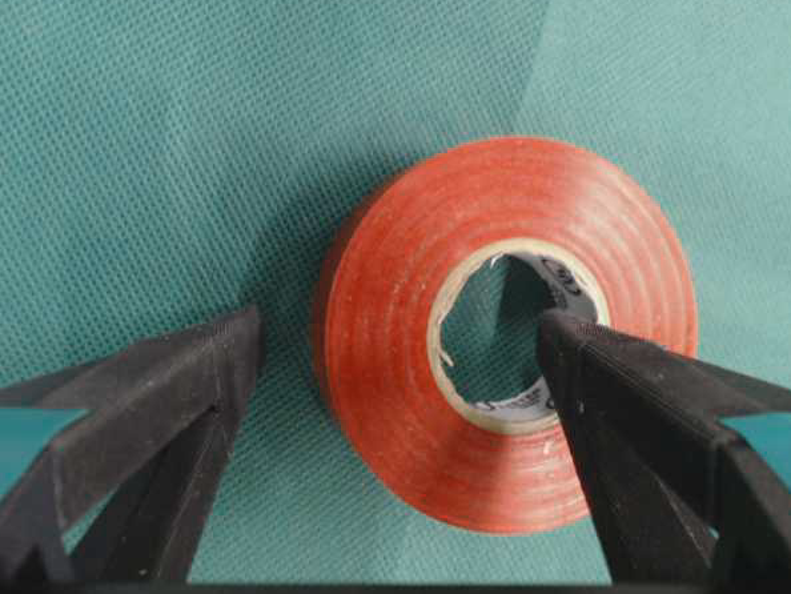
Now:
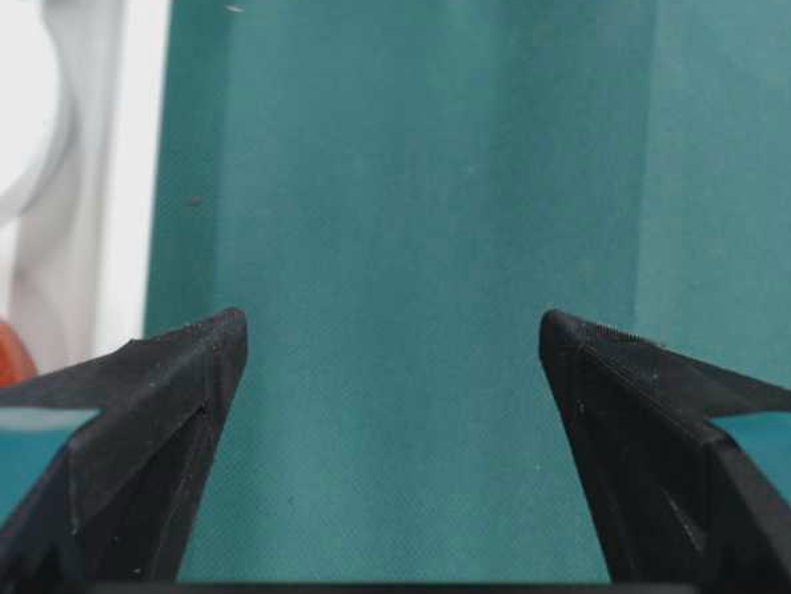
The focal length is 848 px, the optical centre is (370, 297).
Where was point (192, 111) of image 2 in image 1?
out of view
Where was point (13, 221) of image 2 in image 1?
out of view
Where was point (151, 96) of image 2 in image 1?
out of view
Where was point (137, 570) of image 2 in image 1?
on the gripper
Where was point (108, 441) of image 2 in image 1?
on the gripper
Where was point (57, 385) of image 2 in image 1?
on the gripper
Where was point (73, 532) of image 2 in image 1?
on the gripper
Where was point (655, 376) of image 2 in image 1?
on the gripper
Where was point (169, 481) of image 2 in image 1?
on the gripper
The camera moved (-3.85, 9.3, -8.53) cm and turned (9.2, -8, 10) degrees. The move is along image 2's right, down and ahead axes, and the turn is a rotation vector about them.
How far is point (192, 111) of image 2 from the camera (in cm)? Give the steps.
In image 1: out of view, so can't triangulate
Estimated depth ≈ 23.4 cm
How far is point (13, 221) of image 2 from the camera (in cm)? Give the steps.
In image 1: out of view, so can't triangulate
Estimated depth ≈ 22.4 cm
